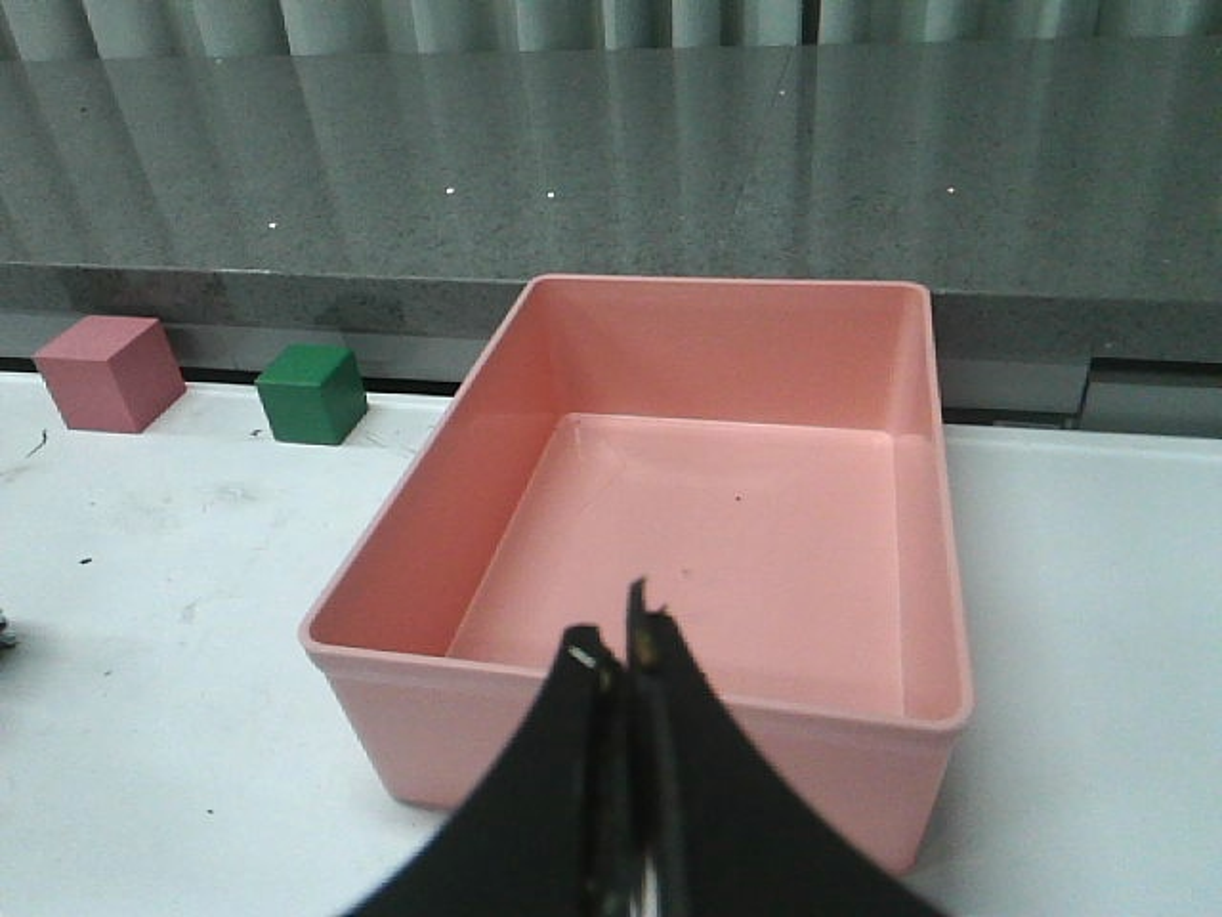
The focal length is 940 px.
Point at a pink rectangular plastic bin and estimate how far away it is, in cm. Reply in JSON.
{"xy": [728, 440], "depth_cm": 59.9}
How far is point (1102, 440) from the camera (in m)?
0.574
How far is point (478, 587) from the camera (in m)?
0.503
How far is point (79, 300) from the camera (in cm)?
70.3
